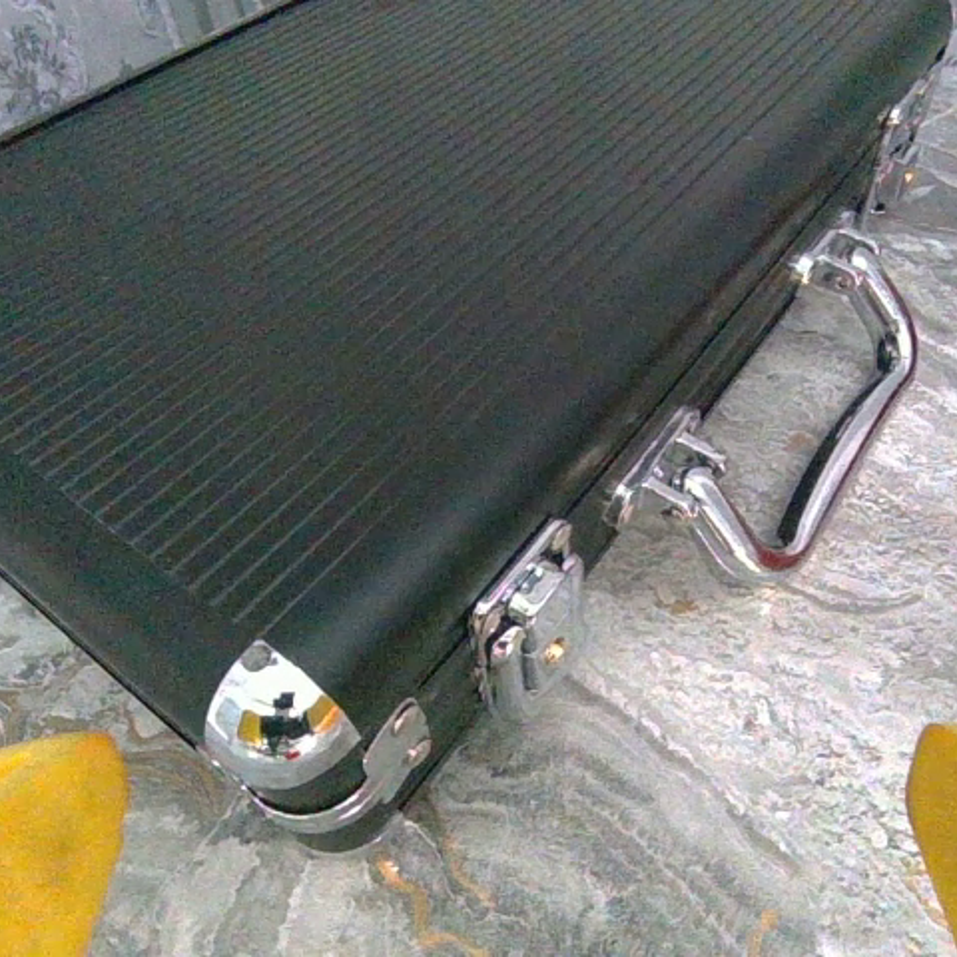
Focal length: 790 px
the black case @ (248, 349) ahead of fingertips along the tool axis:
80 mm.
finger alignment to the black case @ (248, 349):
Left by 52 mm / up by 28 mm.
